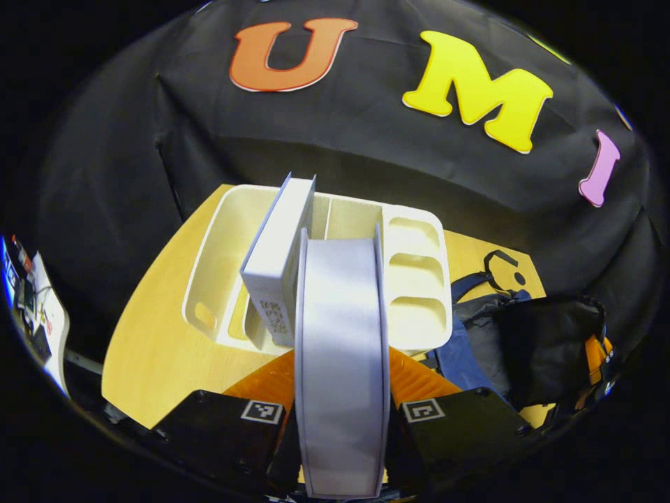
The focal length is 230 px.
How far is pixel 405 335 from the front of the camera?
23.4 centimetres

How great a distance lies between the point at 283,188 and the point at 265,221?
0.064 metres

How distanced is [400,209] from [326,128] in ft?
0.951

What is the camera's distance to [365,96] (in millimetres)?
354

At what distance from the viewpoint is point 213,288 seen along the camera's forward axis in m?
0.309

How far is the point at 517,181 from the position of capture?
0.401m

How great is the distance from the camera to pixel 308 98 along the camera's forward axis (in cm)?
37.2

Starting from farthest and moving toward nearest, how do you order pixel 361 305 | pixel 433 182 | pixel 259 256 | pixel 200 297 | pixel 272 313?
pixel 433 182 > pixel 200 297 > pixel 272 313 > pixel 259 256 > pixel 361 305

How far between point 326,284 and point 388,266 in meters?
0.183

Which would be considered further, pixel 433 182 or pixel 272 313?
pixel 433 182

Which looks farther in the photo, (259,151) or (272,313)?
(259,151)

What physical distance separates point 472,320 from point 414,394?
0.391 m

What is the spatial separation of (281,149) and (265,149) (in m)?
0.045

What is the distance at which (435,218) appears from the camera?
32.6 centimetres

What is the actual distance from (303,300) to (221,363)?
0.967ft

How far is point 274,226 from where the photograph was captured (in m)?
0.184

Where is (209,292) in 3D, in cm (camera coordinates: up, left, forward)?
(-7.0, 19.2, 29.5)

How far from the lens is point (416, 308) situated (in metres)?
0.265

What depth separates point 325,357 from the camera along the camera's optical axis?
0.095m

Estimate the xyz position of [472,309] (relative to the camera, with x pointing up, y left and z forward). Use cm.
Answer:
(-13.4, -27.7, 37.1)

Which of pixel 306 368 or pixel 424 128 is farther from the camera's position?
pixel 424 128

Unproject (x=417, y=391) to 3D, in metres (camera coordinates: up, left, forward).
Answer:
(-0.072, -0.037, 0.076)

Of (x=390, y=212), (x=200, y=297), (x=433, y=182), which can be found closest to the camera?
(x=200, y=297)
